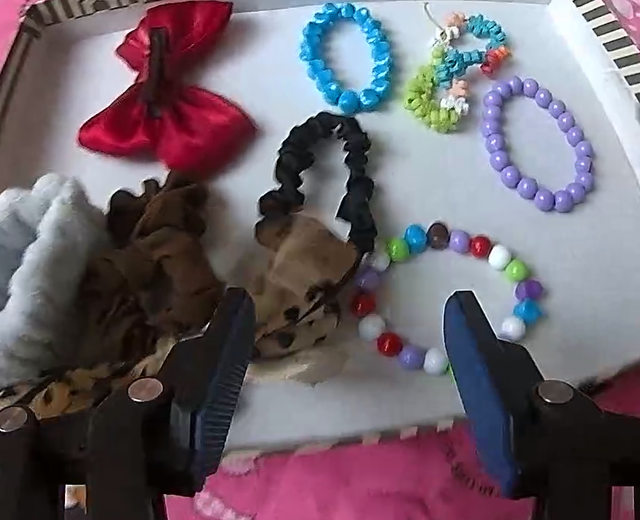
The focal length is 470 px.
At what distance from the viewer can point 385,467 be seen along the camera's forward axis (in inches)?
6.34

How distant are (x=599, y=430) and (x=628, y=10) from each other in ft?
1.084

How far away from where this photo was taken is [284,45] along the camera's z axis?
0.231 meters

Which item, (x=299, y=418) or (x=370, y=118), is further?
(x=370, y=118)

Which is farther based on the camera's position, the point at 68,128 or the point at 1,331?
the point at 68,128

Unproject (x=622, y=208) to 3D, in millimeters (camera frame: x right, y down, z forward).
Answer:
(149, -21, 198)

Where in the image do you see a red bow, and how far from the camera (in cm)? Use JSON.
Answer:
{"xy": [170, 97], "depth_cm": 20.0}

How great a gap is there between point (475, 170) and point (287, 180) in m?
0.086

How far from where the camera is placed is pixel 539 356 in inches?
6.85

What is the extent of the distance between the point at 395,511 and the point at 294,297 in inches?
3.49

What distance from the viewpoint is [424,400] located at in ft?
0.555

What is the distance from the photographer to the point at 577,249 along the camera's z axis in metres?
0.190

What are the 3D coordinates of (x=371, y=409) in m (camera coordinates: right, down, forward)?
(0.018, 0.056, 0.168)

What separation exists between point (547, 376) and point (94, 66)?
0.273 meters

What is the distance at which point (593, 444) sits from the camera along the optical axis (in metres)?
0.065

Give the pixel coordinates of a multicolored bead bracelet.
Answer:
(481, 248)

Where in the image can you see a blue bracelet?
(346, 59)

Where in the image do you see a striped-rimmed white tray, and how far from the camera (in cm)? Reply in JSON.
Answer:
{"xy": [614, 28], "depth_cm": 20.1}

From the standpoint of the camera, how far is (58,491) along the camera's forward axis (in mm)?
71

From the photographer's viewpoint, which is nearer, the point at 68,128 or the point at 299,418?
the point at 299,418

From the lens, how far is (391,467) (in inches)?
6.33
